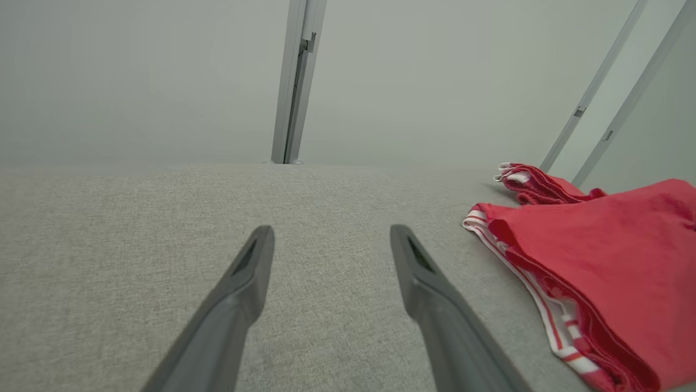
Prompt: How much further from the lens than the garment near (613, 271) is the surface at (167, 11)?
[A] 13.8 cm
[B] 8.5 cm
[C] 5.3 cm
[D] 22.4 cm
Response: [D] 22.4 cm

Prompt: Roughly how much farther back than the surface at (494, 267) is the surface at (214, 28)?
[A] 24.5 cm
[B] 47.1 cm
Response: [A] 24.5 cm

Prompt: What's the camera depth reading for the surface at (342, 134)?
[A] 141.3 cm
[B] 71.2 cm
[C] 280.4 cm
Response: [B] 71.2 cm

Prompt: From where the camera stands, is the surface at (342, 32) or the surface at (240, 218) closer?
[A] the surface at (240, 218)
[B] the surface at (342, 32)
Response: [A] the surface at (240, 218)

